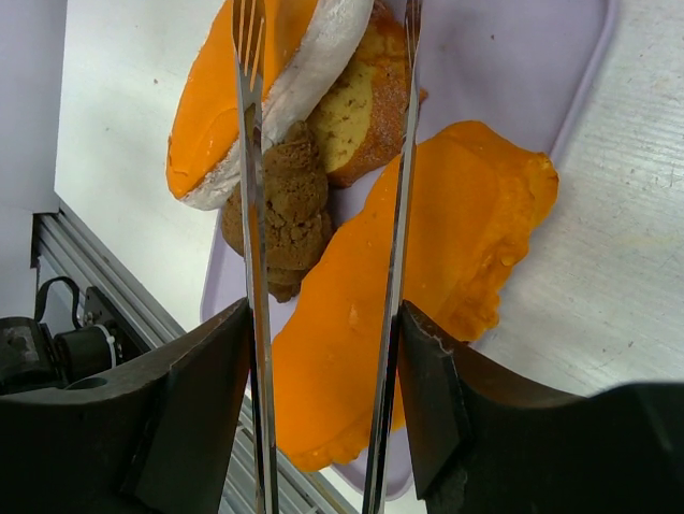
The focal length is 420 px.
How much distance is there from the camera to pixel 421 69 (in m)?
0.227

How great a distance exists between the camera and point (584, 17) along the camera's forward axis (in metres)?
0.177

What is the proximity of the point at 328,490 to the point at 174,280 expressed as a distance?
0.239 metres

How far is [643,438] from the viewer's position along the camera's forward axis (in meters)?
0.033

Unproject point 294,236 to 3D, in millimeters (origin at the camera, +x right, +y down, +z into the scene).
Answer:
(-26, -11, 232)

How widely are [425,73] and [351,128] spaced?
0.160 feet

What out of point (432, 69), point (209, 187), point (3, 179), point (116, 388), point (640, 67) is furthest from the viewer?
point (3, 179)

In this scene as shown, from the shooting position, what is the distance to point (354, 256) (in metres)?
0.215

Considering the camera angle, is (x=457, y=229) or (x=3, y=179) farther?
(x=3, y=179)

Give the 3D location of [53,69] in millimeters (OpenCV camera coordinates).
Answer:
(-403, -261, 585)

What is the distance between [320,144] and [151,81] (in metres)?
0.265

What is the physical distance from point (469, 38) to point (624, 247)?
123 millimetres

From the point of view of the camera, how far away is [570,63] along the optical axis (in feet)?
0.597

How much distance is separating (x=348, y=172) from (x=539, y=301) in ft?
0.405

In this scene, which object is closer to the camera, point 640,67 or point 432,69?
point 640,67

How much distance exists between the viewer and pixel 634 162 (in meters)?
0.173

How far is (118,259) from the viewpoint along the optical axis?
1.686 ft

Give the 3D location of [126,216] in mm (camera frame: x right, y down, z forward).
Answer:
(-242, -45, 470)

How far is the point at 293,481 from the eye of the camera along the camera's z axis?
0.341 m

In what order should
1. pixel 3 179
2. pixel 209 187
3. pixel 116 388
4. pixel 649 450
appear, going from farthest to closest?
1. pixel 3 179
2. pixel 209 187
3. pixel 116 388
4. pixel 649 450

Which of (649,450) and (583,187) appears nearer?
(649,450)

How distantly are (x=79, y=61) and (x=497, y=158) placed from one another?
1.860 feet

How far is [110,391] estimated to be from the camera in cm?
6.8
